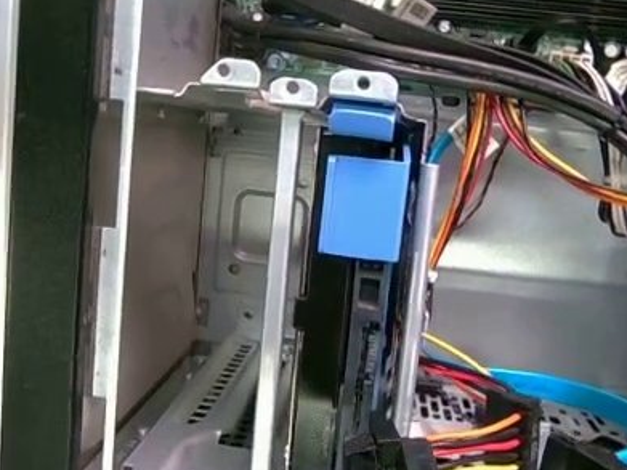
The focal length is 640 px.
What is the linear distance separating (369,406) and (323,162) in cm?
6.9

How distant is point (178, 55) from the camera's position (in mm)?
264

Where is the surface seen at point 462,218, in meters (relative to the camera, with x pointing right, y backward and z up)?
(0.076, -0.320, 0.008)

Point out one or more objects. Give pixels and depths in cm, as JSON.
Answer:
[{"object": "disk", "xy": [337, 363], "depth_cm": 17.5}]

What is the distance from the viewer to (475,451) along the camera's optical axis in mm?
169

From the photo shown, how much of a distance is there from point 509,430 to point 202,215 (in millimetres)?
201

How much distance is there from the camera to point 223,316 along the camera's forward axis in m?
0.34

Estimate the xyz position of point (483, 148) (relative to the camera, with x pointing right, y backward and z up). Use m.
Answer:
(0.067, -0.245, 0.034)

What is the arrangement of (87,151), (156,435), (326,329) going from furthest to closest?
(156,435) → (326,329) → (87,151)

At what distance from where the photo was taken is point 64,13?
15.0 centimetres

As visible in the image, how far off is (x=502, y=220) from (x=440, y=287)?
0.05 meters

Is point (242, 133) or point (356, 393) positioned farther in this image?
point (242, 133)

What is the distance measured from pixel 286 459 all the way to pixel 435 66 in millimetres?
143

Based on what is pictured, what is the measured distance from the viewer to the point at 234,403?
0.25 metres

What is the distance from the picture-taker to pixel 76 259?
158 mm

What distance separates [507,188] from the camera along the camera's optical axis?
0.32 meters

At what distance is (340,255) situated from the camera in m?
0.17

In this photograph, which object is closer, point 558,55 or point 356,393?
point 356,393
